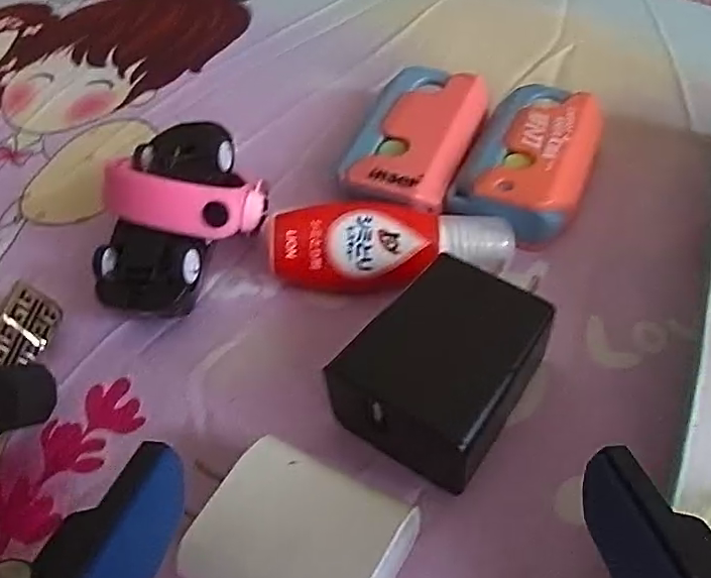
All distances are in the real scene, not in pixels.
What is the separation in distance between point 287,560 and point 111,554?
5.0 cm

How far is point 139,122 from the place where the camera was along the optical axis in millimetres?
262

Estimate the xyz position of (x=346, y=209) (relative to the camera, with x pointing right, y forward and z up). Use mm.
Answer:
(-3, 192, 25)

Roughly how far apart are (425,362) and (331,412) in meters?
0.036

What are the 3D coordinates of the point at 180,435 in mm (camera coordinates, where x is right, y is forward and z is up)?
(-50, 168, -42)

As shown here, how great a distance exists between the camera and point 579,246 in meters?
0.196

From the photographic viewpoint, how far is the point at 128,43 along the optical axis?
0.998 ft

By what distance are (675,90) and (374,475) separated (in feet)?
0.699

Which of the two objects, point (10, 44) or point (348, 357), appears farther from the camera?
point (10, 44)

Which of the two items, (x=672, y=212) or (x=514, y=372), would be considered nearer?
(x=514, y=372)

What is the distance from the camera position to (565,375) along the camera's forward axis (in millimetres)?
169

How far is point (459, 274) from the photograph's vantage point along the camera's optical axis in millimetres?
167

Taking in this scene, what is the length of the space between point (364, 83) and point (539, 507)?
7.48 inches

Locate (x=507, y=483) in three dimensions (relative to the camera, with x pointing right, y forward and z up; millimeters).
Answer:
(39, 152, -51)

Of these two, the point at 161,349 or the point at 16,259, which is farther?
the point at 16,259

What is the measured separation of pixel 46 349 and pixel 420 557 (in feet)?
0.449

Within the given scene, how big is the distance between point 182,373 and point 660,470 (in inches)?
5.51

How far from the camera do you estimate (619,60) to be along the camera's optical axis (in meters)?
0.259

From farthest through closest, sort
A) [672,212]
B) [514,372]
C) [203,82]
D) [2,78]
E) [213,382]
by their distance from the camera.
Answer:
[2,78], [203,82], [672,212], [213,382], [514,372]

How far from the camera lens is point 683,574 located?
0.072 m

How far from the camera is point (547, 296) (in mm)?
187

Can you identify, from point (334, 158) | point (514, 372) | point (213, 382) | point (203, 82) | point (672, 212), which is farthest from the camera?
point (203, 82)

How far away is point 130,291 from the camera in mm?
181
